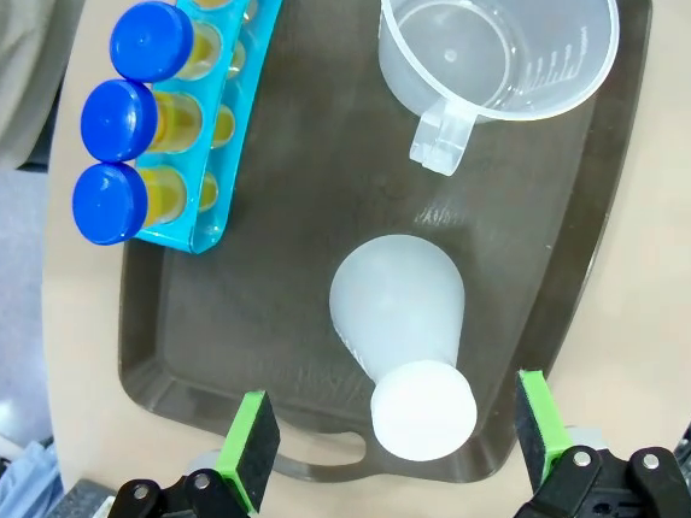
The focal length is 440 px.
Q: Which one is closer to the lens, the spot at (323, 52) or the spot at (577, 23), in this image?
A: That would be the spot at (577, 23).
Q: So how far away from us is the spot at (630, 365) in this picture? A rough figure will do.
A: Maybe 296 mm.
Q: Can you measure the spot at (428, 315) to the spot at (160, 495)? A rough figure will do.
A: Roughly 126 mm.
